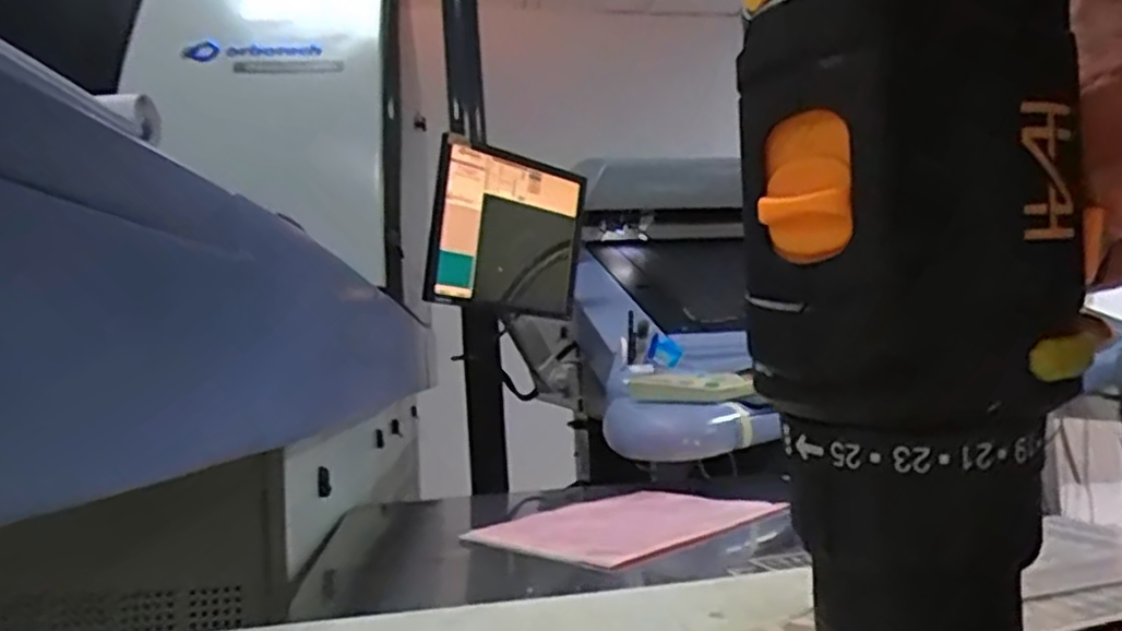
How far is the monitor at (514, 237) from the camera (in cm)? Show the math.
Opposite edges: (516, 153), (495, 306)
Physical size: about 30.3 cm
Size in the image = sqrt((516 - 495)^2 + (306 - 153)^2) = 154 px
Focal length: about 790 px
Depth = focal length * physical size / size in the image = 790 * 30.3 / 154 = 155.4 cm
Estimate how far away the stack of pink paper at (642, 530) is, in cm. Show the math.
Opposite edges: (460, 538), (787, 505)
Physical size: about 35.6 cm
Size in the image = sqrt((787 - 460)^2 + (538 - 505)^2) = 329 px
Depth = focal length * physical size / size in the image = 790 * 35.6 / 329 = 85.5 cm
